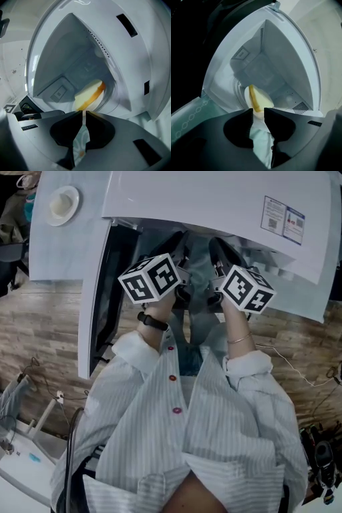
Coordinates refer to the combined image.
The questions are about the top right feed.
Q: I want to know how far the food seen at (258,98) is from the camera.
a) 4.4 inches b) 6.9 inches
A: b
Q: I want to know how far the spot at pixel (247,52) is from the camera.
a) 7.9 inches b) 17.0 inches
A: a
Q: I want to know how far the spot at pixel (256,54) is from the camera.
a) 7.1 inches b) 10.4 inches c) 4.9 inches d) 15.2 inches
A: b
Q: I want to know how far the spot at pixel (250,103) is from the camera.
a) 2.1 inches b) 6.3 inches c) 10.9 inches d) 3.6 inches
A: b
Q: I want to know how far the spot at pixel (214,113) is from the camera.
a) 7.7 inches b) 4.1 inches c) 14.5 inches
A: b
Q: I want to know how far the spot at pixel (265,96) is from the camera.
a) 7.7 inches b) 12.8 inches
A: a
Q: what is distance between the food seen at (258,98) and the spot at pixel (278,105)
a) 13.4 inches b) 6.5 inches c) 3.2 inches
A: b
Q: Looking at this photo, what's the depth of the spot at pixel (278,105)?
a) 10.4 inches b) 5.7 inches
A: a
